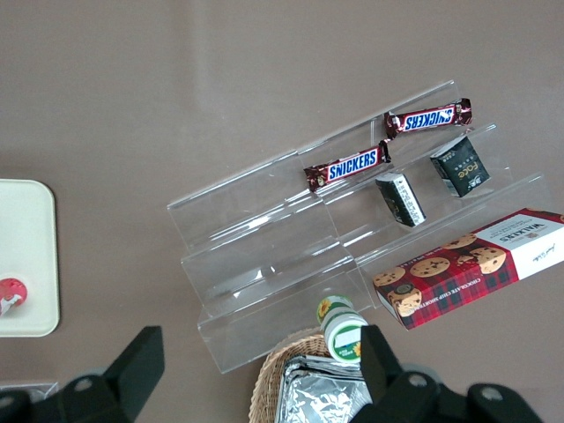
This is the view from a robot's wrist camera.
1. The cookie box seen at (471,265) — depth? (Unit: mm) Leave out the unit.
397
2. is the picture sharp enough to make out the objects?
yes, it's fairly clear and evenly lit, with some glare on the clear plastic.
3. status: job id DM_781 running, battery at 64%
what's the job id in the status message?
the job id is DM_781.
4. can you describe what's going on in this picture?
a robot gripper is over a table with a clear tiered shelf holding candy bars and small dark boxes, with a red plaid cookie box, a bottle, a basket with a silver packet and a white tray around it.
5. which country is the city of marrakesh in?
marrakesh is in morocco.
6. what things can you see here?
candy bars, small dark boxes, cookie box, clear shelf, white-capped bottle, basket, foil bag, white tray
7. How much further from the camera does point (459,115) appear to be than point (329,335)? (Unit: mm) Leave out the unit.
184
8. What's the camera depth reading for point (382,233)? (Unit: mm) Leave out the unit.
594
